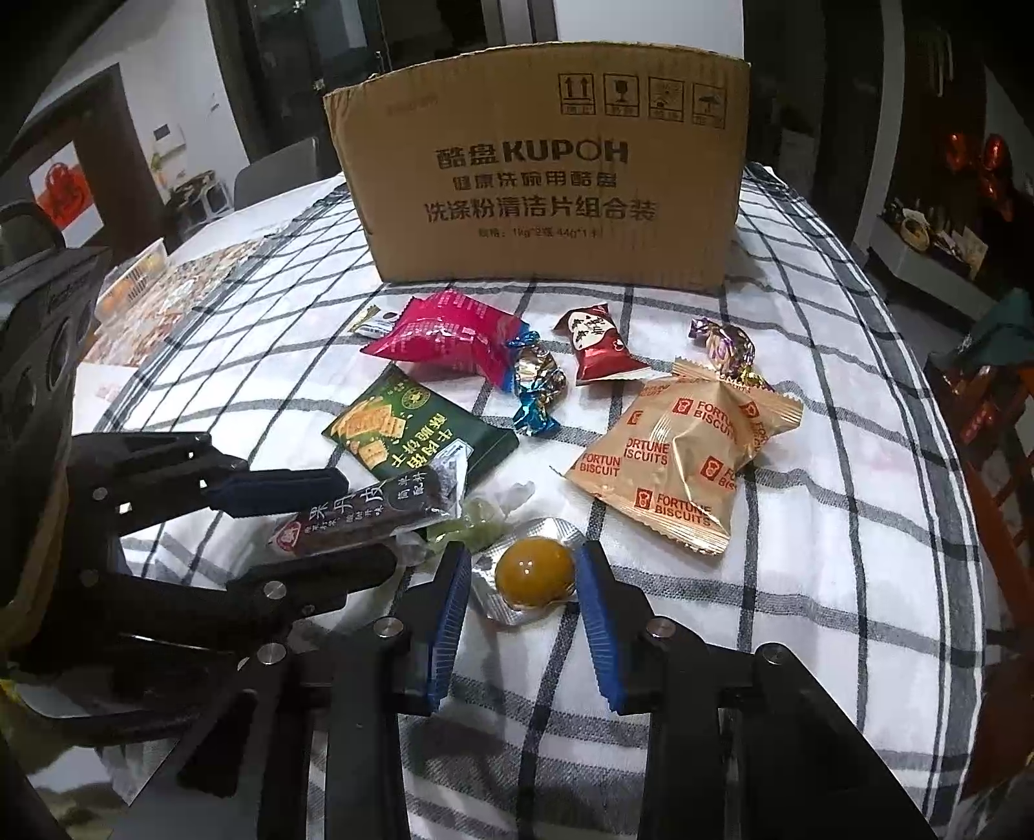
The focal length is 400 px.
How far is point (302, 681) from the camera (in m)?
0.061
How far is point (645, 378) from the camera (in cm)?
18.2
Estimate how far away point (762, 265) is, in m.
0.240
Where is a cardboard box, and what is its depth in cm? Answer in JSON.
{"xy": [569, 161], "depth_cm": 16.7}
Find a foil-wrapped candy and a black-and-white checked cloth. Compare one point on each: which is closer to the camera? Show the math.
Foil-wrapped candy: at (540, 383), depth ~ 17.0 cm
Black-and-white checked cloth: at (852, 561), depth ~ 11.5 cm
Comparison: 11.5 < 17.0
Closer: black-and-white checked cloth
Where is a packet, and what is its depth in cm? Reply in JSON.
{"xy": [669, 462], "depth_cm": 12.1}
